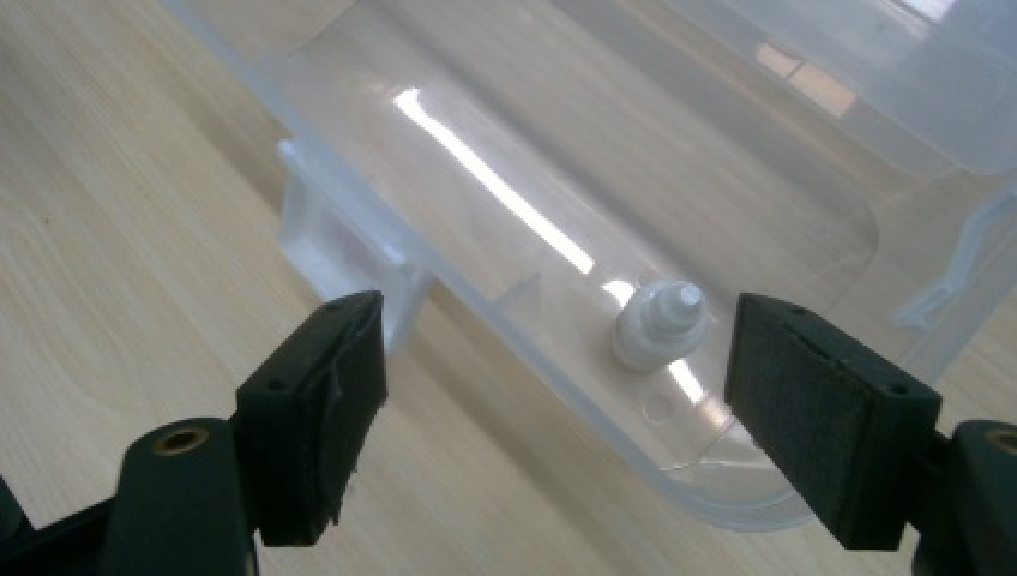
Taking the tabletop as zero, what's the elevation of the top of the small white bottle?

about 86 mm

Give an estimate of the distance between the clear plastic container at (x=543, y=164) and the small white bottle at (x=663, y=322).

about 127 mm

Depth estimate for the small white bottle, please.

about 178 mm

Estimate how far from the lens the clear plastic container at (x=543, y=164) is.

about 273 mm

